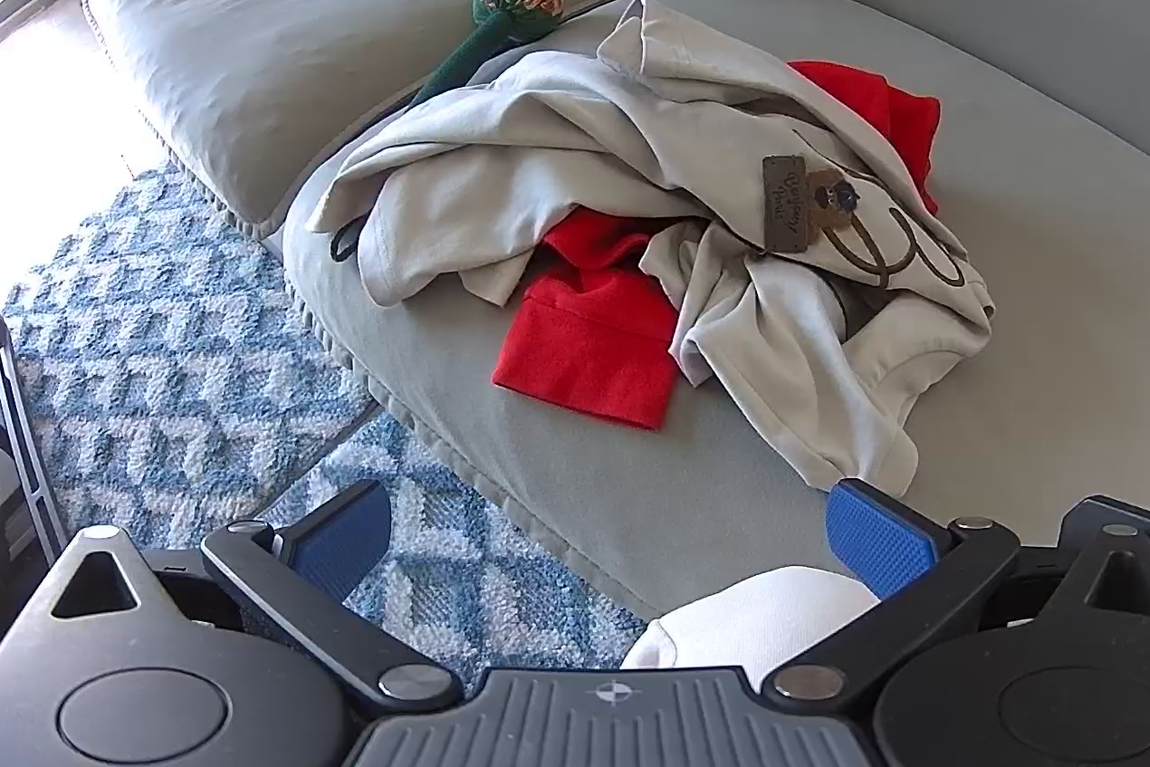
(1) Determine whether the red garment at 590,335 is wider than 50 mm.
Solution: Yes
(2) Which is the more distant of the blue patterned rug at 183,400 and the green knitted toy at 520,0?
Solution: blue patterned rug
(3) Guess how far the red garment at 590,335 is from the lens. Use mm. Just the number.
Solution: 314
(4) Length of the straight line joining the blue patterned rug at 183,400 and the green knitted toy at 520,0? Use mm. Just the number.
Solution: 626
